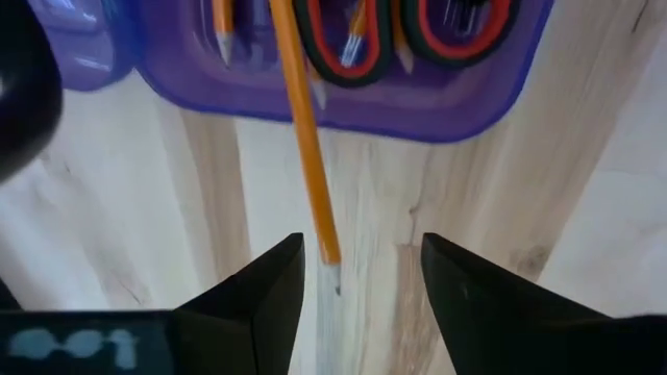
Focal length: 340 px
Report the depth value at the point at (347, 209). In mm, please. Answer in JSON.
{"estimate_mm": 192}
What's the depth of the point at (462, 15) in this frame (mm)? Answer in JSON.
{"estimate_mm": 121}
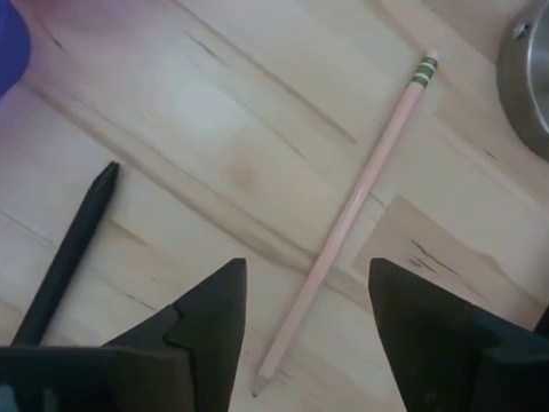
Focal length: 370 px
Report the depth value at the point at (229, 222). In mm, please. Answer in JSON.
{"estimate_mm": 170}
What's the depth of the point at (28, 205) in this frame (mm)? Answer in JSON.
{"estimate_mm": 156}
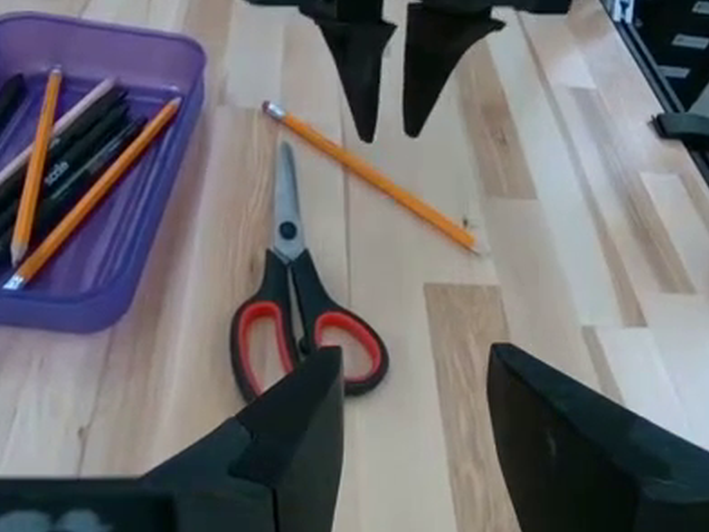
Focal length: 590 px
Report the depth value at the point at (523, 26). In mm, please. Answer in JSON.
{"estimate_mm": 544}
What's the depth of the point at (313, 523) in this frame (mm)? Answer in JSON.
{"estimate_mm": 75}
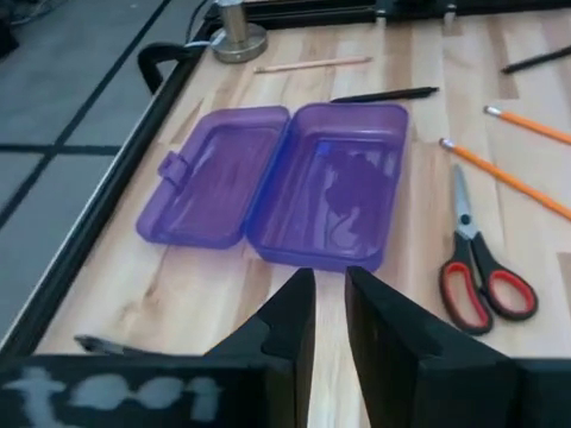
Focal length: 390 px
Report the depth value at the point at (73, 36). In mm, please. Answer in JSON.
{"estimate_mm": 2977}
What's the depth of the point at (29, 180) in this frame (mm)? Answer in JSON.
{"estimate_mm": 1965}
